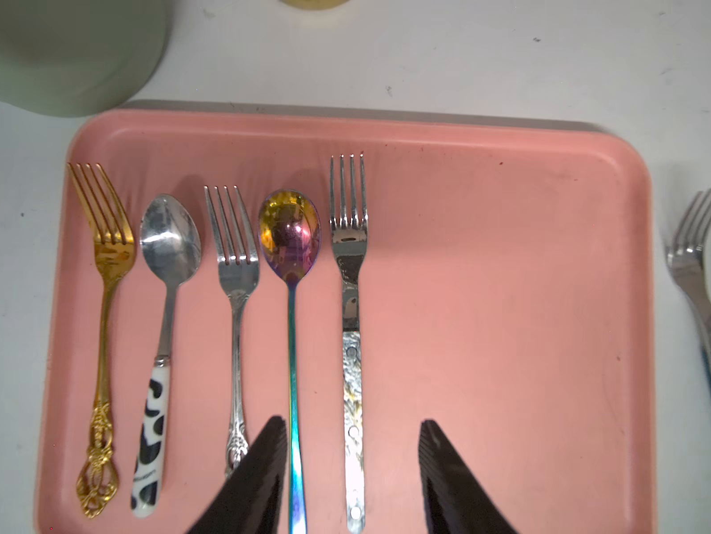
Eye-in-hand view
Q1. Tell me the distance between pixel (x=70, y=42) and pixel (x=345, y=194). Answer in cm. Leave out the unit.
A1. 16.3

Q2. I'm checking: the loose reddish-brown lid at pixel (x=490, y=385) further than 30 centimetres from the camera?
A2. Not found.

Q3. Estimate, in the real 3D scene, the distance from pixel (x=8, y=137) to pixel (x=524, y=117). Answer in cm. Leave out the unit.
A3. 35.9

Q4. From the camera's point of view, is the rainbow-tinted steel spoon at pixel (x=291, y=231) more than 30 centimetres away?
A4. No.

